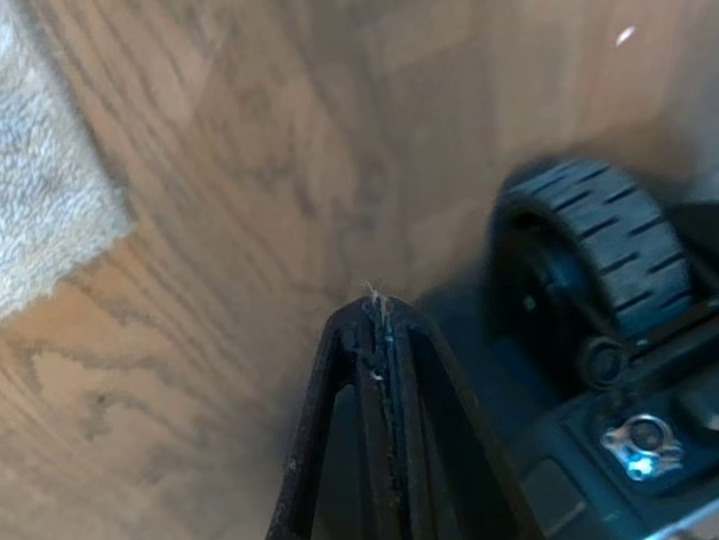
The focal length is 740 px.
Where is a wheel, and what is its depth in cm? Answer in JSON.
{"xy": [585, 233], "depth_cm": 43.2}
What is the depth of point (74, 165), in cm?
33.7
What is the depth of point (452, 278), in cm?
56.5
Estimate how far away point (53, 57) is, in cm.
30.5
